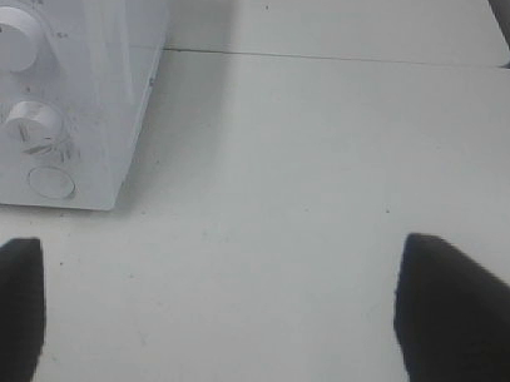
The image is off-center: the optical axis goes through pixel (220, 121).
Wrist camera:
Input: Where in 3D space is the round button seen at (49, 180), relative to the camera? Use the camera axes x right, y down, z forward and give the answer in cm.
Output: (-13.1, 4.8, 47.9)
